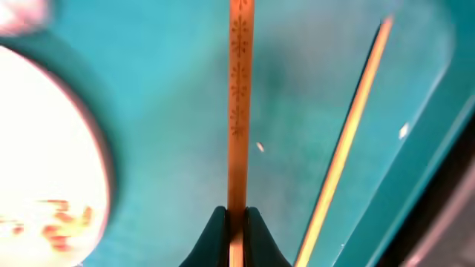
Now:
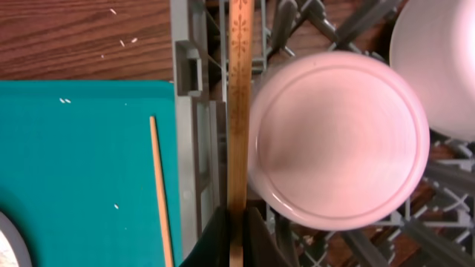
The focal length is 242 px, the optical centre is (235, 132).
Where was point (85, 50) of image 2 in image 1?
out of view
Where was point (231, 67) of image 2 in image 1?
moved
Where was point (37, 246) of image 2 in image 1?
[119, 163]
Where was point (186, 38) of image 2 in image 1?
out of view
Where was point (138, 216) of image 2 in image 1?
[287, 168]
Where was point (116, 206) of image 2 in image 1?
[258, 145]
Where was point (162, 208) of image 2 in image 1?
[331, 170]
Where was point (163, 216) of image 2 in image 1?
[327, 181]
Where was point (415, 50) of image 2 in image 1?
out of view
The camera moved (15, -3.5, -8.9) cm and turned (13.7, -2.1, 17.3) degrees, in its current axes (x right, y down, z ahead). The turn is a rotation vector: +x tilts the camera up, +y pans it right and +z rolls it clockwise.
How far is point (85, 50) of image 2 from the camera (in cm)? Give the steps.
In image 1: out of view, so can't triangulate
Depth ≈ 24.1 cm
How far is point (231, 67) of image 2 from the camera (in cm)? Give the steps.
In image 1: it moved, so can't triangulate
Depth ≈ 6.9 cm
